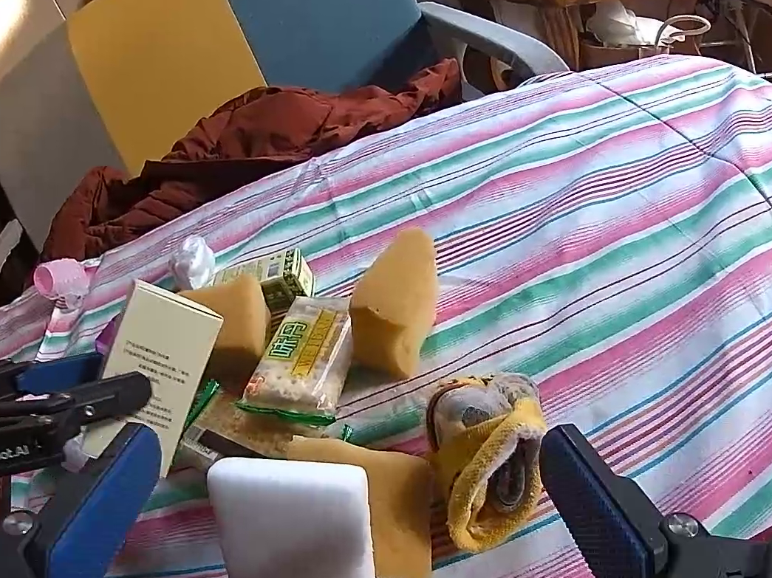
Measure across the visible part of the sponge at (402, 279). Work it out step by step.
Actual span ~ 8.4 cm
Edges: (372, 367), (420, 229)
Span in pixels = sqrt((420 - 372)**2 + (367 - 229)**2) = 146 px
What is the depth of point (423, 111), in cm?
59.9
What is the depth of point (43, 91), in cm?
83.4
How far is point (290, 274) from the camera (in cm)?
31.2
